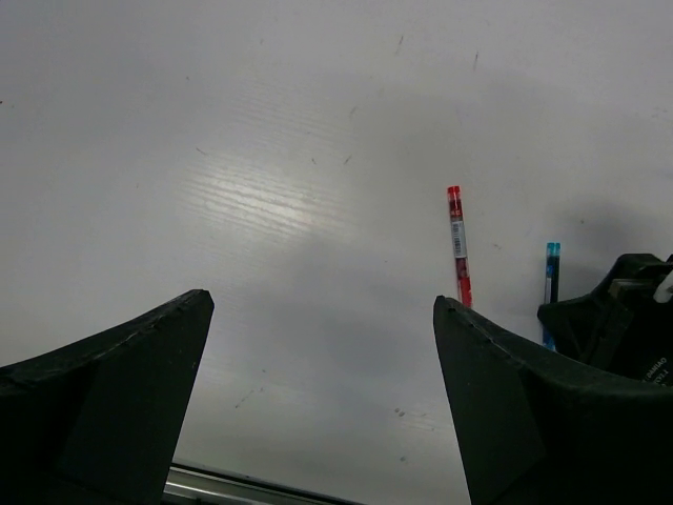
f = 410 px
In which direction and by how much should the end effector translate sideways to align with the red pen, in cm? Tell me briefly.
10.0 centimetres right or so.

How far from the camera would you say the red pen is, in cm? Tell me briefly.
Roughly 33.2 centimetres from the viewpoint.

